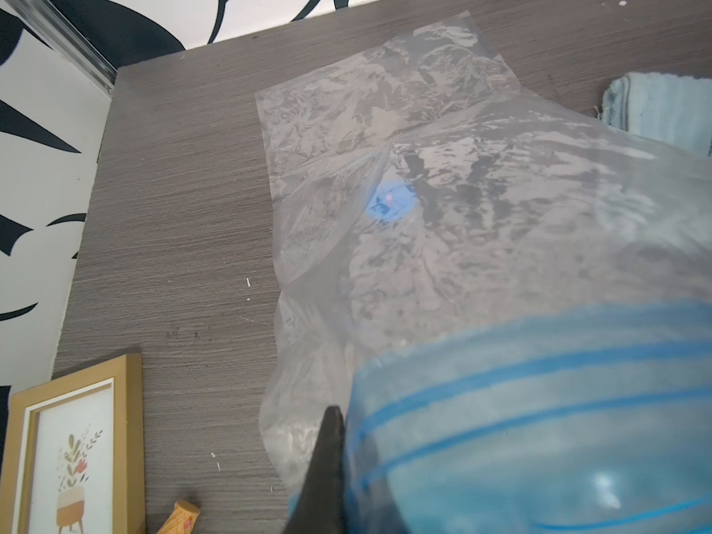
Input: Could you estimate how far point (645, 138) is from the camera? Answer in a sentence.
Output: The z-distance from the camera to point (645, 138) is 28.7 centimetres.
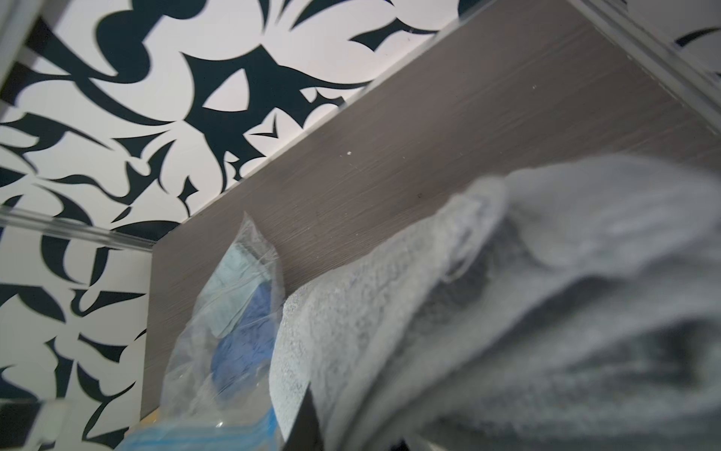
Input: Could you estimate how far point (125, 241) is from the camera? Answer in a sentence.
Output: The z-distance from the camera to point (125, 241) is 78.0 centimetres.
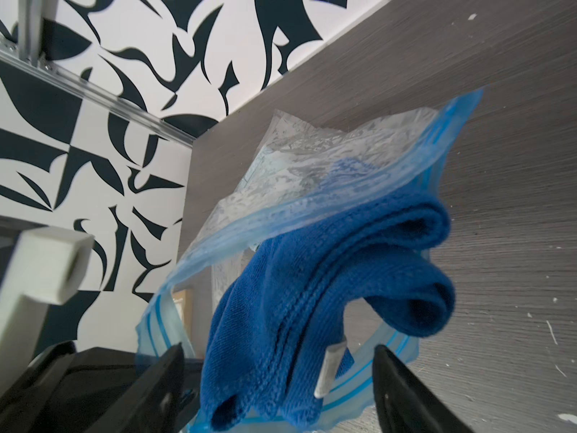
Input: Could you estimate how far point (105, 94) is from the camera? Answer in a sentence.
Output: The z-distance from the camera to point (105, 94) is 64.7 centimetres.
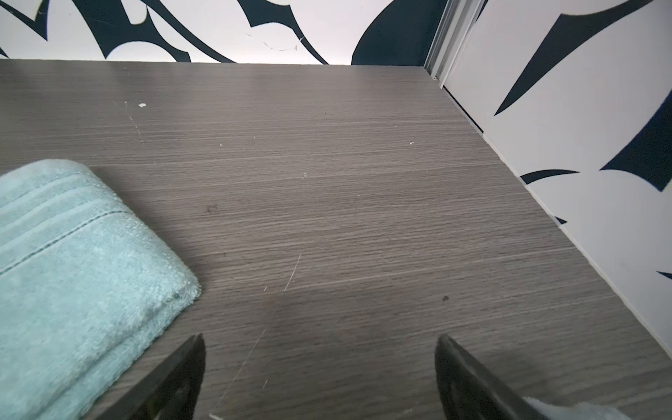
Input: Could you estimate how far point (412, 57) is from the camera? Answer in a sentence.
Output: The z-distance from the camera to point (412, 57) is 41.9 centimetres.
